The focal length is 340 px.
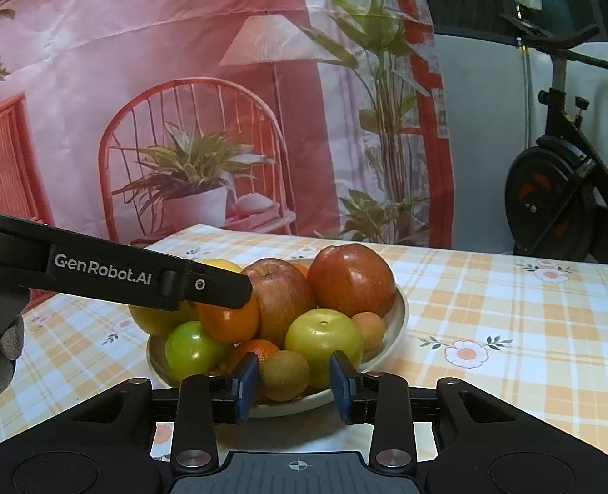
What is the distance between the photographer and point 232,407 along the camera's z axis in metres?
0.09

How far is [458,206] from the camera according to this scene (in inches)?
54.11

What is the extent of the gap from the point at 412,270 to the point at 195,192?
508 mm

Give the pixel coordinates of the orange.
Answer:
[228,321]

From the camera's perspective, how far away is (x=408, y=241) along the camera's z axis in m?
0.92

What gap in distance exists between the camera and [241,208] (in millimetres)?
739

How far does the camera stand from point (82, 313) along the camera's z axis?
0.35 metres

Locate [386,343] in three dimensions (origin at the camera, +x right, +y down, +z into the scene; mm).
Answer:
(54, 62, 209)

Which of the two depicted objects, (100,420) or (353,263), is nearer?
(100,420)

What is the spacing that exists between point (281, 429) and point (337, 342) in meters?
0.06

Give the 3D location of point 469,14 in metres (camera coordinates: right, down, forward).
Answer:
(0.793, -1.144, 1.205)

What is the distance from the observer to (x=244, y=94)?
67.0cm

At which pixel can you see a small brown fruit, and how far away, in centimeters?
(285, 376), 16.1 centimeters

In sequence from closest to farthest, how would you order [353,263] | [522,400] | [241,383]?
[241,383]
[522,400]
[353,263]

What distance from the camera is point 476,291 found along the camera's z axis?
0.28m

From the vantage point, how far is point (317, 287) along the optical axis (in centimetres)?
24.5

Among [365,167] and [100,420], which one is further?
[365,167]

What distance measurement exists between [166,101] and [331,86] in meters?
0.38

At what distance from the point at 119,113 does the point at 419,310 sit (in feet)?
2.15
